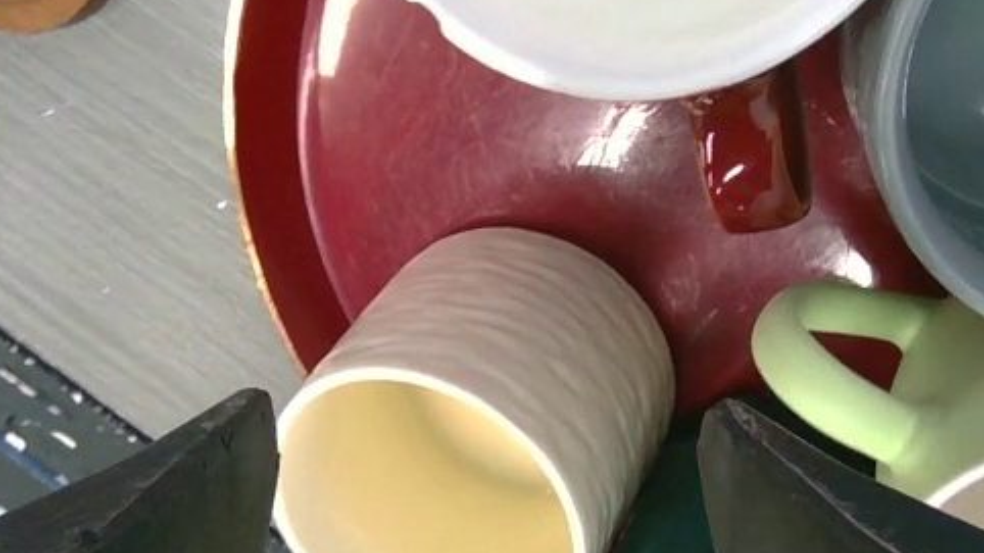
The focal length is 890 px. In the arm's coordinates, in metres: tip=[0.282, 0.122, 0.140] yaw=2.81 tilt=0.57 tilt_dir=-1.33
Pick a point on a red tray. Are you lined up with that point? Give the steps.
Red tray: pixel (466, 113)
Going straight down, the gripper lands at: (636, 206)
Error right in the picture ~ -0.053 m
Error up in the picture ~ 0.024 m
Picture right, in the arm's axes = (cos(yaw), sin(yaw)) = (cos(2.81), sin(2.81)) = (-0.946, 0.326)
Picture up, in the arm's axes = (-sin(yaw), cos(yaw)) = (-0.326, -0.946)
Move = error right * picture right + error up * picture up = -0.053 * (-0.946, 0.326) + 0.024 * (-0.326, -0.946) = (0.042, -0.040) m
New position = tip + move = (0.282, 0.122) + (0.042, -0.040) = (0.324, 0.082) m
Distance to move = sqrt(0.042**2 + (-0.040)**2) = 0.058 m
Lined up (within 0.02 m)? 0.058 >= 0.02, so no
